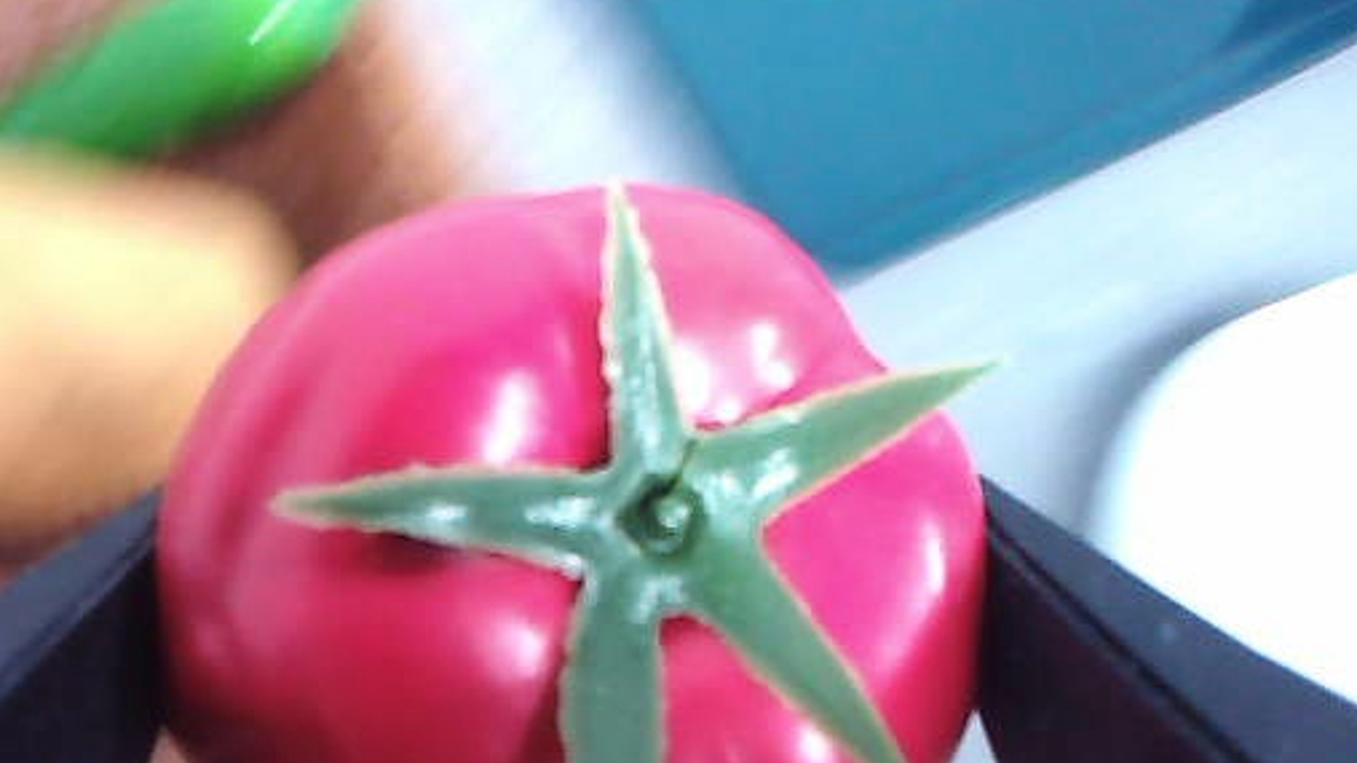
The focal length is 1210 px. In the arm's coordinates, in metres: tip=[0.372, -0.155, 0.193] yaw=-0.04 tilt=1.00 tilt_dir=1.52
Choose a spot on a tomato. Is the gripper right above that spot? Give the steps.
Tomato: pixel (582, 512)
Where the gripper would land: (584, 510)
Offset right in the picture ~ -0.001 m
Offset up in the picture ~ -0.009 m
Picture right, in the arm's axes = (cos(yaw), sin(yaw)) = (cos(-0.04), sin(-0.04)) = (0.999, -0.040)
Picture up, in the arm's axes = (-sin(yaw), cos(yaw)) = (0.040, 0.999)
Move = offset right * picture right + offset up * picture up = -0.001 * (0.999, -0.040) + (-0.009) * (0.040, 0.999) = (-0.001, -0.009) m
Goal = tip + move = (0.372, -0.155) + (-0.001, -0.009) = (0.371, -0.164) m
Distance to move = sqrt((-0.001)**2 + (-0.009)**2) = 0.009 m
Lined up (within 0.02 m)? 0.009 < 0.02, so yes
